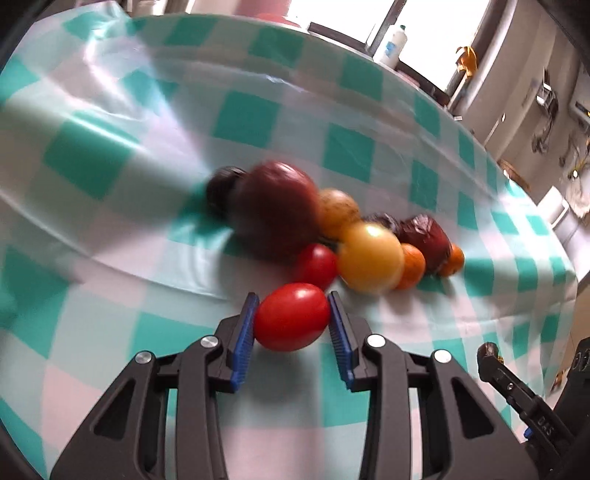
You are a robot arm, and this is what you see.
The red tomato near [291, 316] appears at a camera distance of 9.9cm.
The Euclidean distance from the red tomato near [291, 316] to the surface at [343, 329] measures 2.4cm.
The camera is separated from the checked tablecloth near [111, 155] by 10.1cm.
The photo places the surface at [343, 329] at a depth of 8.8cm.
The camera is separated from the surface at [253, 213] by 13.1cm.
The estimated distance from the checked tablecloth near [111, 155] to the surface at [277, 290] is 13.4cm.
